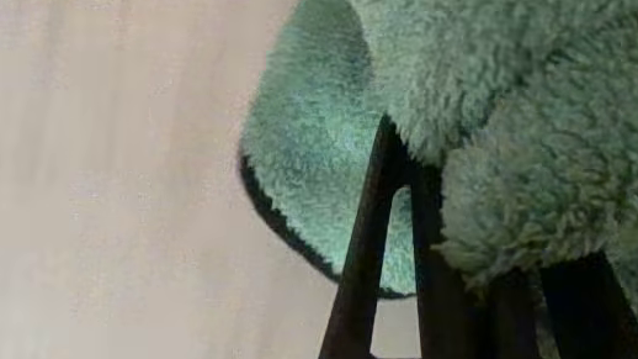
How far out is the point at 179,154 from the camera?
0.680 feet

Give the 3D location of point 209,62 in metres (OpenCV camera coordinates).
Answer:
(-0.027, -0.030, 0.204)

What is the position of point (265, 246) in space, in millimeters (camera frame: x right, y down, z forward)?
(-13, 16, 200)

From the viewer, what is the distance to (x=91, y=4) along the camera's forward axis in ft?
0.705

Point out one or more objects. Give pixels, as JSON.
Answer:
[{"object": "cloth", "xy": [631, 67]}]

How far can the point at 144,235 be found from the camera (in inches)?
8.31

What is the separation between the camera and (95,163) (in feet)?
0.707

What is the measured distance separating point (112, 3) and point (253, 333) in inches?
3.65

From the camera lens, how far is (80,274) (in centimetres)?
21.8

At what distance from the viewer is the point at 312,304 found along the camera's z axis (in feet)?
0.645

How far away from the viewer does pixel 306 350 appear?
0.649 ft

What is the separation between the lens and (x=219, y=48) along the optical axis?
0.666 feet
